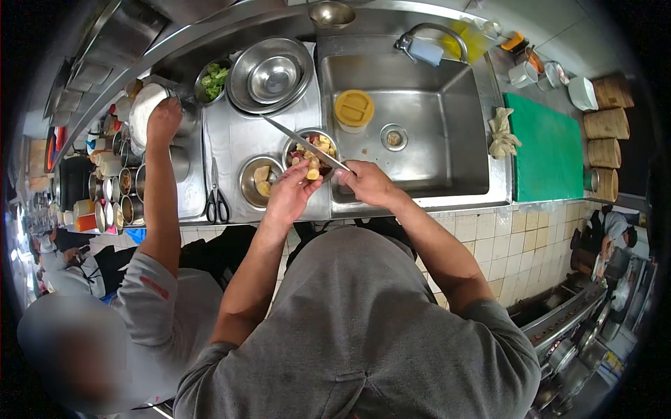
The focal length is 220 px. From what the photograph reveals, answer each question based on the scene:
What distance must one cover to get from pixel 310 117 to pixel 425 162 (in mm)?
570

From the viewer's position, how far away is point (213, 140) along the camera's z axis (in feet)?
1.986

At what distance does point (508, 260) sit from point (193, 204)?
2.532m

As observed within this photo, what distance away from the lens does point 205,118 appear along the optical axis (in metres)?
0.589

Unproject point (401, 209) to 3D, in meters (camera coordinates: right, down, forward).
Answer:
(0.124, 0.001, 0.403)

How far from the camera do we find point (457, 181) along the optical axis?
0.900m

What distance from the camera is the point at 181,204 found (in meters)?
0.655

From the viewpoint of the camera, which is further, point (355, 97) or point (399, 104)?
point (399, 104)

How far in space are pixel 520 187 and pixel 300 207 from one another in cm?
73.2

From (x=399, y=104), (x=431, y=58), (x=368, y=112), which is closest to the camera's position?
(x=431, y=58)

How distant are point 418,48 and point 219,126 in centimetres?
69.0

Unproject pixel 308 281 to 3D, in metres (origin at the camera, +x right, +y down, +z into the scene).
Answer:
(-0.043, 0.109, 0.308)

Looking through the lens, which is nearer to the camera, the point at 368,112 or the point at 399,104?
the point at 368,112

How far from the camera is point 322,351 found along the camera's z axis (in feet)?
0.612

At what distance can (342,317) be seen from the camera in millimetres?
230

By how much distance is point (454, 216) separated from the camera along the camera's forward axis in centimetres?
148.9

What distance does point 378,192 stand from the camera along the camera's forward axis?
405 mm

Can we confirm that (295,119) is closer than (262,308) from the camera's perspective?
No

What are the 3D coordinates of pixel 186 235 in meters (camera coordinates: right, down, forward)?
(-1.529, 0.269, 1.779)

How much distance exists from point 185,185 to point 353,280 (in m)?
0.706

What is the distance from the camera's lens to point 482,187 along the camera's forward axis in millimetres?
909

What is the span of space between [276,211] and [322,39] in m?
0.572

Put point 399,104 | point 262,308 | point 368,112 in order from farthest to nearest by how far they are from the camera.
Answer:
point 399,104, point 368,112, point 262,308
